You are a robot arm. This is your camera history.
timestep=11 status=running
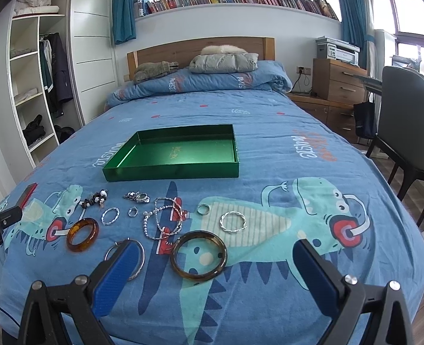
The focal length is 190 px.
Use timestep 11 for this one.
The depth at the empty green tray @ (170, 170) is 14.0in.
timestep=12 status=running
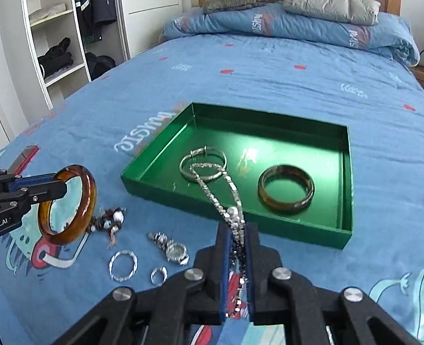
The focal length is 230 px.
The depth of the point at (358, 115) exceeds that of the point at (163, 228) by 6.2in.
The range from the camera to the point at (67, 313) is 8.1in.
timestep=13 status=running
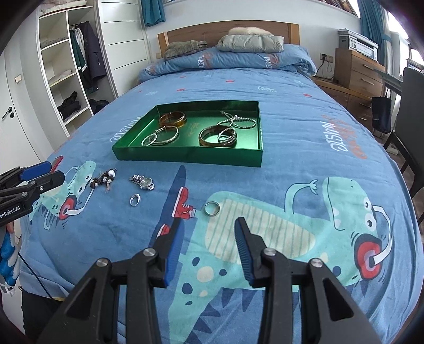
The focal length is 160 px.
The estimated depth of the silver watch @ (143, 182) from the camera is 10.1in.
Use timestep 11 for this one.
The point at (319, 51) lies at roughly 53.9in from the camera.
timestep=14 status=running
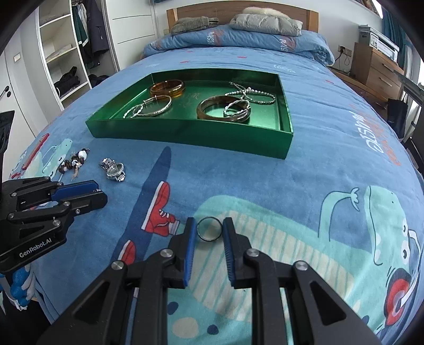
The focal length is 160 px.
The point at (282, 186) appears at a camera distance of 5.4in.
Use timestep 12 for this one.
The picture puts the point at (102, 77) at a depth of 34.5in.
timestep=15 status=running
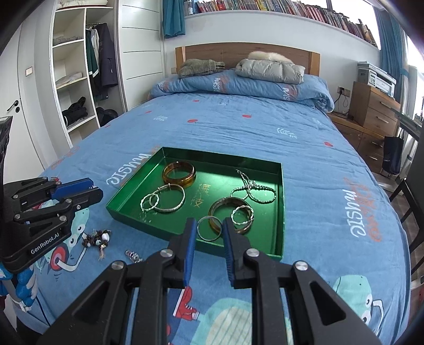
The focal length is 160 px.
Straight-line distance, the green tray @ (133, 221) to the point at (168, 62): 81.3in.
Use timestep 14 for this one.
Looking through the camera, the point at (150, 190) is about 5.8in away.
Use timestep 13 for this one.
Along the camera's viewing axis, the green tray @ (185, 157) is 10.7in out.
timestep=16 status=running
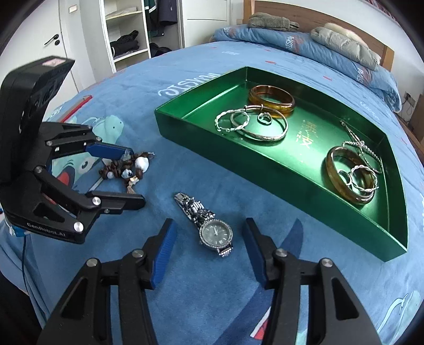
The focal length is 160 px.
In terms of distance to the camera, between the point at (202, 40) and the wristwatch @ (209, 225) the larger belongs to the point at (202, 40).
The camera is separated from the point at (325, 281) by 1.9in.
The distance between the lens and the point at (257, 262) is 3.0in.
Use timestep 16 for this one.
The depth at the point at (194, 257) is 4.1in.
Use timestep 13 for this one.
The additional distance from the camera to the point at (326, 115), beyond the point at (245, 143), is 3.1in.
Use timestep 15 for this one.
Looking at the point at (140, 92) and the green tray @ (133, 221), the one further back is the point at (140, 92).
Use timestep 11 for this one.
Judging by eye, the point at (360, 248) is 7.4in from the camera.
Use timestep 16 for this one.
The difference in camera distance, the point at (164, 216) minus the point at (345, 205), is 1.6in.
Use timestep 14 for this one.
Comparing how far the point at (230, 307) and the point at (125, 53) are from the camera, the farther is the point at (125, 53).
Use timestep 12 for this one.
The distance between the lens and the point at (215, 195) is 12.1in.
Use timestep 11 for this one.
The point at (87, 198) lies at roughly 13.4in from the camera.
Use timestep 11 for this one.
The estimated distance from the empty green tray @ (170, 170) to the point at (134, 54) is 77.5in.
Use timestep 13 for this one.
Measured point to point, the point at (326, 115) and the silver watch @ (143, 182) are 20.9in apart.
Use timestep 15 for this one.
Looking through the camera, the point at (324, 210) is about 10.4in away.
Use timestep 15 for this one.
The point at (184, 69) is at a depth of 45.8in.
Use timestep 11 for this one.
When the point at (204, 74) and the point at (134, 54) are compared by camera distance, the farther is the point at (134, 54).
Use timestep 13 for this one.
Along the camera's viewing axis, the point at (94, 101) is 47.5in out.
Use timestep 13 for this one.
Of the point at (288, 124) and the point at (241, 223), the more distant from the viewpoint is the point at (288, 124).
